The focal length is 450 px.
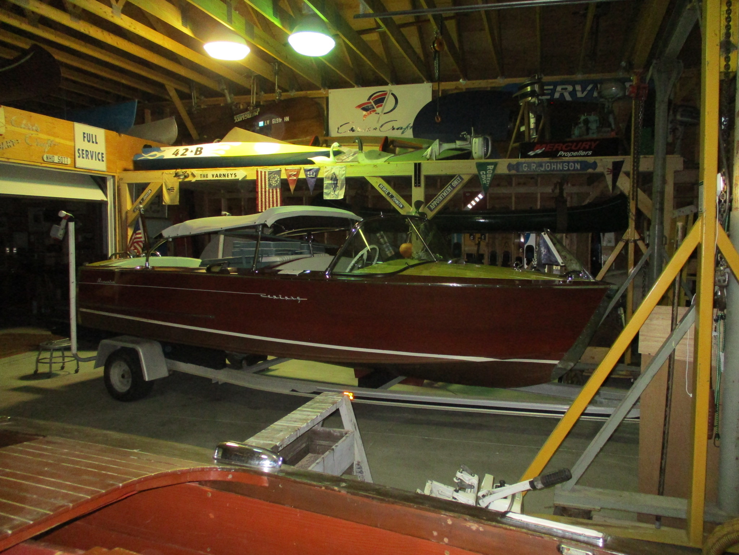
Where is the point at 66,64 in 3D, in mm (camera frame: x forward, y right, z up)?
(7281, -4956, 3482)

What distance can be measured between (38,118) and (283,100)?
3568 mm

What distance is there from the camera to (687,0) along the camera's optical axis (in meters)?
3.01

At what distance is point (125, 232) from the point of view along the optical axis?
23.6 ft

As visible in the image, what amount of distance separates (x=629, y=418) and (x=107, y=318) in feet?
16.8

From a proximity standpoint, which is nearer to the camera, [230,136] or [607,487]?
[607,487]

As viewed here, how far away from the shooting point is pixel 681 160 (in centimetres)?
468

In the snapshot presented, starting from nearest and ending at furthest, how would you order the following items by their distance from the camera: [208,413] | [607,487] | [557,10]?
[607,487], [208,413], [557,10]

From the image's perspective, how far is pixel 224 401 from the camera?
445 cm

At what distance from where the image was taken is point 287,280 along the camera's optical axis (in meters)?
3.68

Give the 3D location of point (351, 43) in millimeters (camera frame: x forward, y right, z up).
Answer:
(5828, -234, 3056)

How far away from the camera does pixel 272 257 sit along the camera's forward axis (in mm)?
4199

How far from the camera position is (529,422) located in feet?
12.7

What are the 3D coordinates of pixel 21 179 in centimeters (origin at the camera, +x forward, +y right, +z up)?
(625, -488, 137)

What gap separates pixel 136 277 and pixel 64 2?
12.6ft

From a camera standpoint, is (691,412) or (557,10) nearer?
(691,412)

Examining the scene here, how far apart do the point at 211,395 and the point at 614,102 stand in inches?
273

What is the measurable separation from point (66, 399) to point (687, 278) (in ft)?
23.4

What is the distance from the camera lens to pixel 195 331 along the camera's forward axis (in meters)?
4.21

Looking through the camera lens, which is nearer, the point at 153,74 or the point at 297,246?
the point at 297,246

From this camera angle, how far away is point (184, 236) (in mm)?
4504

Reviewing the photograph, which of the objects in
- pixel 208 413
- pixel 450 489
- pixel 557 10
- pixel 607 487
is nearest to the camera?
pixel 450 489

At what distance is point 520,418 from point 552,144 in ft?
10.3
